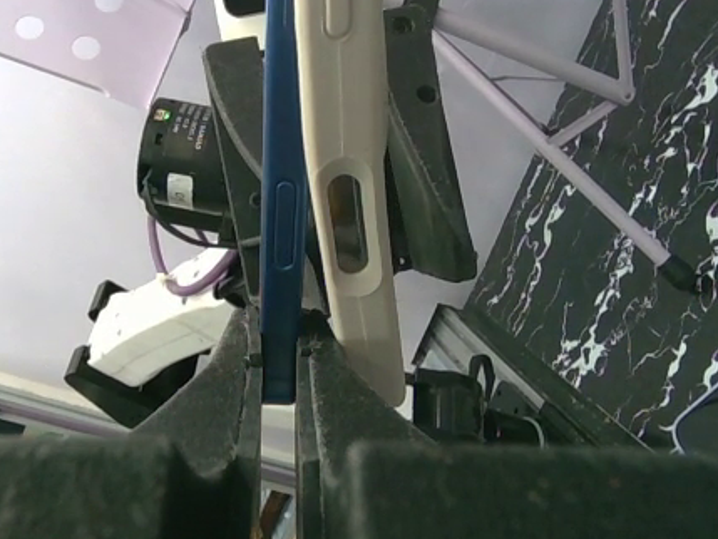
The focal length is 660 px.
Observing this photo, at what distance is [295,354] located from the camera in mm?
117

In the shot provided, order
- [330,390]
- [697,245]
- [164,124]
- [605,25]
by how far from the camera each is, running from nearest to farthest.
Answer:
[330,390] → [164,124] → [697,245] → [605,25]

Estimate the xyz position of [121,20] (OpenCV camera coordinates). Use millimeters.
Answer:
(-173, -182, 456)

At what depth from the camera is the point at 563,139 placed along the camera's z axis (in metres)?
0.597

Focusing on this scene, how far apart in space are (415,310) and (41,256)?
19.72 inches

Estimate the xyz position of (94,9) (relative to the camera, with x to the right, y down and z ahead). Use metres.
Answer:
(-0.194, -0.191, 0.456)

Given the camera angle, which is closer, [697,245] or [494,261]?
[697,245]

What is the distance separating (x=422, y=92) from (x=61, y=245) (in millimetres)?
679

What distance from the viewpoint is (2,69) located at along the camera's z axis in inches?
27.97

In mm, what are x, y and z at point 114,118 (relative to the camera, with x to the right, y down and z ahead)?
(-293, -182, 755)

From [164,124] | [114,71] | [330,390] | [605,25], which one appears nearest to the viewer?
[330,390]

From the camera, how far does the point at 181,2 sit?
46.2cm

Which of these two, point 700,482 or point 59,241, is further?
point 59,241

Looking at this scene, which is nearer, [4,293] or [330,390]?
[330,390]

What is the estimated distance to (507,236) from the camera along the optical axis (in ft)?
2.730

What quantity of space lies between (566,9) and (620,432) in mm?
545

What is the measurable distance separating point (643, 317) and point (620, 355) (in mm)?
39

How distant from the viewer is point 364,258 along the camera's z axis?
0.366ft

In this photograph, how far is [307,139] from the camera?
9.8cm

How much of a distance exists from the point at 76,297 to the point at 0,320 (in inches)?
3.95

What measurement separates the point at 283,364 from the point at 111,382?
44.7cm

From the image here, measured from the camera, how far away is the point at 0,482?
32 mm

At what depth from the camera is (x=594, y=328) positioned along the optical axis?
63.3 centimetres
